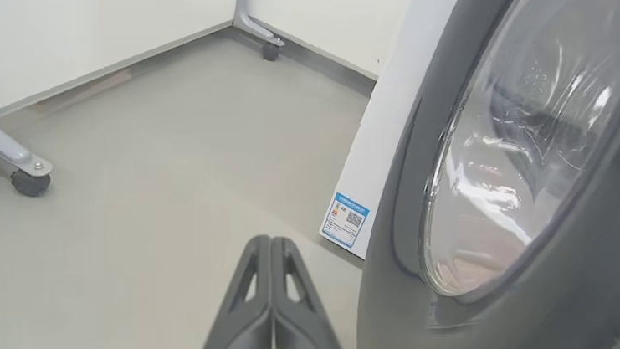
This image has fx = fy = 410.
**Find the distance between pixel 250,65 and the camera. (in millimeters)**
1151 mm.

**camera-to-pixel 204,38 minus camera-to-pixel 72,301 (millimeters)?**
689 mm.

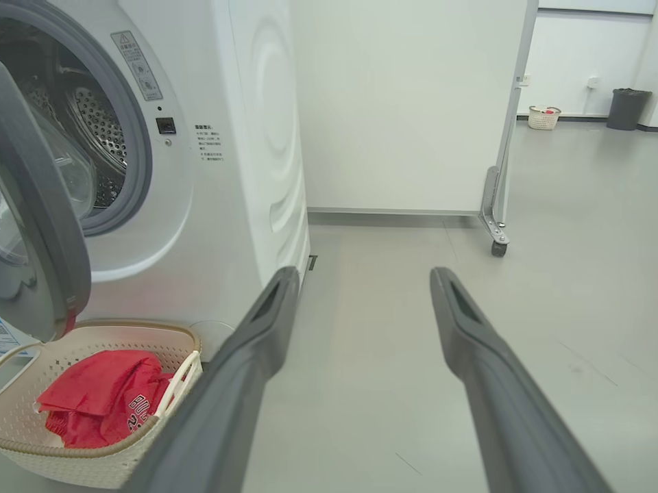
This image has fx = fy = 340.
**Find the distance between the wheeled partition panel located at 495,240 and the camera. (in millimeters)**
934 mm.

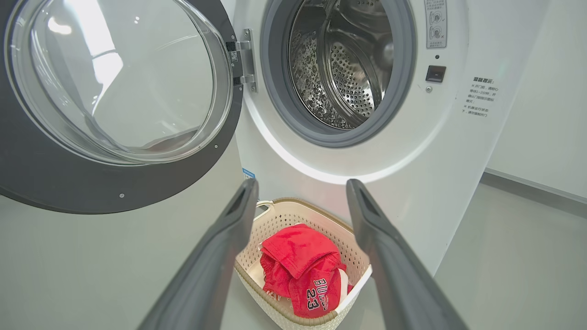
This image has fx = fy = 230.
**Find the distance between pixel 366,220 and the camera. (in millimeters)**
86 mm.

